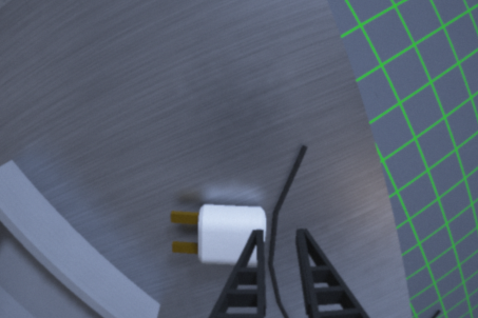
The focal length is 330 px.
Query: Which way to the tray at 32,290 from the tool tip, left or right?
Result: left
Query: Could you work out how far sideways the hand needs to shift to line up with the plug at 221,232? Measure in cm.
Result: left by 2.9cm
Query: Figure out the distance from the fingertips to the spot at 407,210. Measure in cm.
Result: about 13.8cm
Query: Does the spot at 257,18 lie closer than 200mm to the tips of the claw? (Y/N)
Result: Y
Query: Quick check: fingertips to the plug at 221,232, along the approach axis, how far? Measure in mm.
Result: about 46mm
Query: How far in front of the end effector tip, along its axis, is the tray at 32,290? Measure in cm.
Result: about 4.3cm
